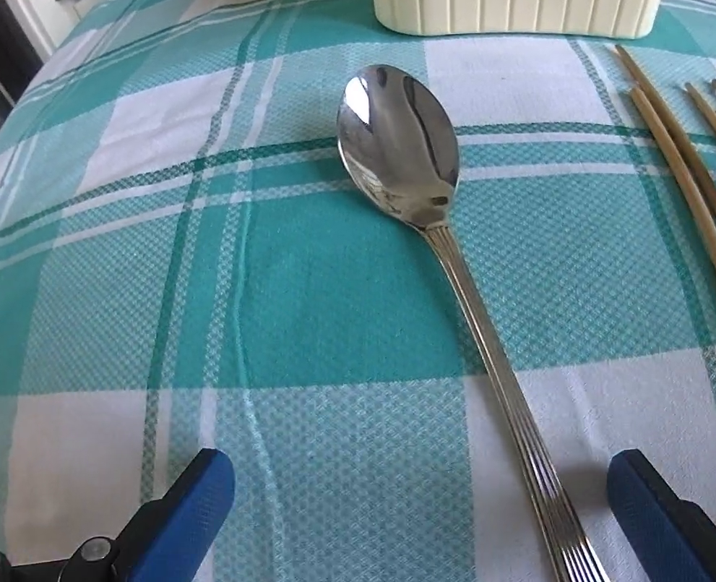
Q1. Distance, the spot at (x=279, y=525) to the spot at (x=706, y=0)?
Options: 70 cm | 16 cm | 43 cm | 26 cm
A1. 43 cm

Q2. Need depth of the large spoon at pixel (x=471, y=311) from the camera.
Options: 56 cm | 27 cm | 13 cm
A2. 13 cm

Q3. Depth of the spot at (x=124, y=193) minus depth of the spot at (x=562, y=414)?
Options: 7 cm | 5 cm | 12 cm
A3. 7 cm

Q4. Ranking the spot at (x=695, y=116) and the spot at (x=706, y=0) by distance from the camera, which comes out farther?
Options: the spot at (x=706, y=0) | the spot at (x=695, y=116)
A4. the spot at (x=706, y=0)

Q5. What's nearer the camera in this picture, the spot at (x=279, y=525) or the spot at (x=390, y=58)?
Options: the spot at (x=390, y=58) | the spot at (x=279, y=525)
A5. the spot at (x=279, y=525)

